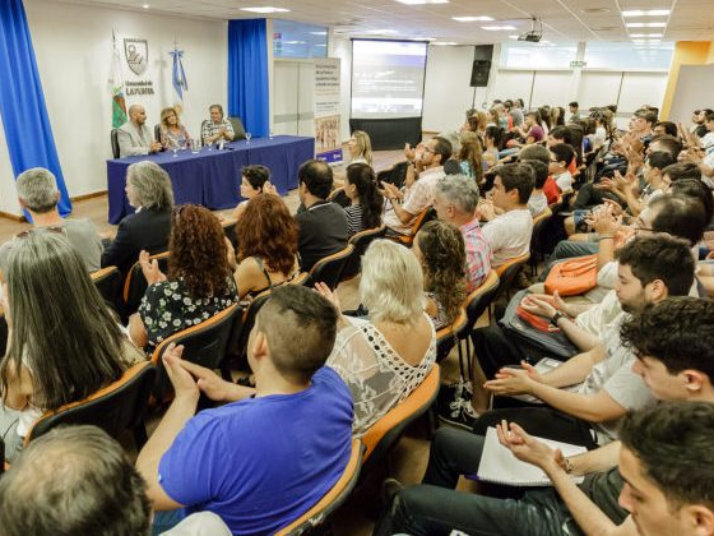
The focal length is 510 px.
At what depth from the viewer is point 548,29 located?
36.6 feet

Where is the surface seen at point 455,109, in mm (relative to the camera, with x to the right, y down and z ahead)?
(3105, -5054, 16651)

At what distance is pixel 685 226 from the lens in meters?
2.72

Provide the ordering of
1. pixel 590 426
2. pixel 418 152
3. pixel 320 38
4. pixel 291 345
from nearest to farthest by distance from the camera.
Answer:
pixel 291 345 → pixel 590 426 → pixel 418 152 → pixel 320 38

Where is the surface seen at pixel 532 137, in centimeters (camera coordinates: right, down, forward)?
(263, -198, 800)

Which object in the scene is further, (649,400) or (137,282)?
(137,282)

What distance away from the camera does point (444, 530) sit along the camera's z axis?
5.15 feet

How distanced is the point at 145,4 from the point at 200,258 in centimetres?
635

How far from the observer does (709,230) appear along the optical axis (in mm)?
4496

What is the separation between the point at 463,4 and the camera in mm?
7292

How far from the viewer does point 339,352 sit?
1.81 meters

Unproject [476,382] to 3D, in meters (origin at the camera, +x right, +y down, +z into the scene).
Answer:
(0.74, 0.71, 3.27)

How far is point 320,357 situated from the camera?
132 cm

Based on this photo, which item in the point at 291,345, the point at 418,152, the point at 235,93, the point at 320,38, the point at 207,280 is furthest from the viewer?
the point at 320,38

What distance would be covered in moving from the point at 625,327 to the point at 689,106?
1525cm

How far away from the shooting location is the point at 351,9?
7.92 m

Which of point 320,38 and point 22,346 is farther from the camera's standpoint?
point 320,38

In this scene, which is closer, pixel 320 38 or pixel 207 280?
pixel 207 280

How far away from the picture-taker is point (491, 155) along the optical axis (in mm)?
6407

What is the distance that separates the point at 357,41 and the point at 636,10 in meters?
7.56

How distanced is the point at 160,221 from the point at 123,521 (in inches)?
101

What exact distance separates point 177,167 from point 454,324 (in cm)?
495

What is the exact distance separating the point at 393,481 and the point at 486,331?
1.11 m
